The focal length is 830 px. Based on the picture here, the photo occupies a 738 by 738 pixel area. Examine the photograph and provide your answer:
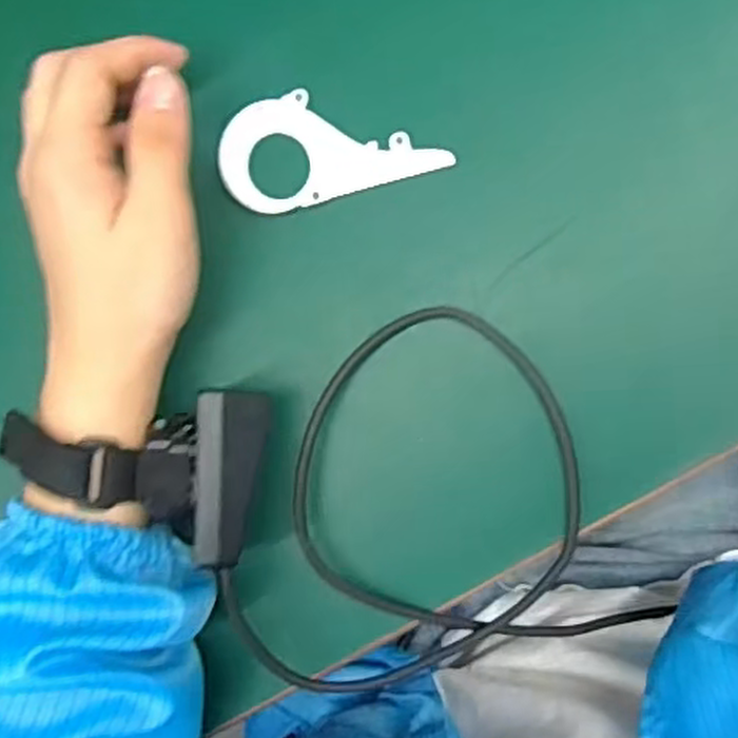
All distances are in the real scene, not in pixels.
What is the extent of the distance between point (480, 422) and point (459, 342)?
0.037 meters

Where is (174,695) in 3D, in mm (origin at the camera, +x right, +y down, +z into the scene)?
(-75, 127, 325)

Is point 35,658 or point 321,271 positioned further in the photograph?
point 321,271

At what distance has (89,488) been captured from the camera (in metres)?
0.321

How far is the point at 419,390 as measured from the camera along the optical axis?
364mm

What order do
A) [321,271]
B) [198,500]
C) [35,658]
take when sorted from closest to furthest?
[35,658] < [198,500] < [321,271]

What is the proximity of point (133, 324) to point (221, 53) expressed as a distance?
0.464 feet

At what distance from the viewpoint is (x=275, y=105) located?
14.15 inches

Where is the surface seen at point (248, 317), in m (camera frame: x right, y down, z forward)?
(-0.050, -0.021, 0.360)

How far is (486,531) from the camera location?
37.8cm

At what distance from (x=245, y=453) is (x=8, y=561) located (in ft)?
0.301

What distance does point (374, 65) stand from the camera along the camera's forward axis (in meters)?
0.360

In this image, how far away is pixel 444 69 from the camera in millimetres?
354

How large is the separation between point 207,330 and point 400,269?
0.085 m

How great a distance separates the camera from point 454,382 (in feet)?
1.189

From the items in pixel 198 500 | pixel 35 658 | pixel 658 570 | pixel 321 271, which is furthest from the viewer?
pixel 658 570

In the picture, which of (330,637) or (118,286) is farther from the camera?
(330,637)

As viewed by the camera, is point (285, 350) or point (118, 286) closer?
point (118, 286)

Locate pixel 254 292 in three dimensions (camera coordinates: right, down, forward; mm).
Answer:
(-48, -32, 359)

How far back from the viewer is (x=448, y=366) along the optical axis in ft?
1.186

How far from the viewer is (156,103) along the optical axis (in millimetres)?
315

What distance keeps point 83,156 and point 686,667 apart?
286 millimetres
